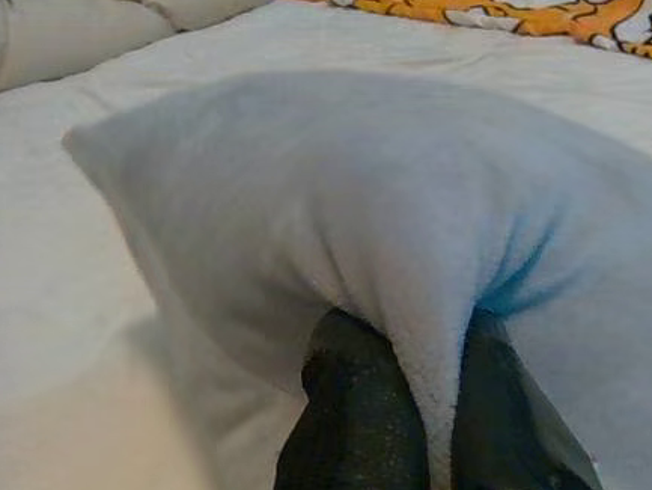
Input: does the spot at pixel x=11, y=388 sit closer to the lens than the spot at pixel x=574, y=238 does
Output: no
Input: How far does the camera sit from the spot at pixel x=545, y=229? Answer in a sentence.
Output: I'd estimate 104 mm.
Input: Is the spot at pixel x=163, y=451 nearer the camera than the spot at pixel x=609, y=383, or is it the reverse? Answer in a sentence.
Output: Pretty sure it's the spot at pixel x=609, y=383.
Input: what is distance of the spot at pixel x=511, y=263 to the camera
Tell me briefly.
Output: 92 mm from the camera.
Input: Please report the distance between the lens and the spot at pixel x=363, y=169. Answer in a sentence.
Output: The camera is 101 mm from the spot at pixel x=363, y=169.
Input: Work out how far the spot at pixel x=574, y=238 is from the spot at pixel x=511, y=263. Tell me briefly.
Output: Around 24 mm.
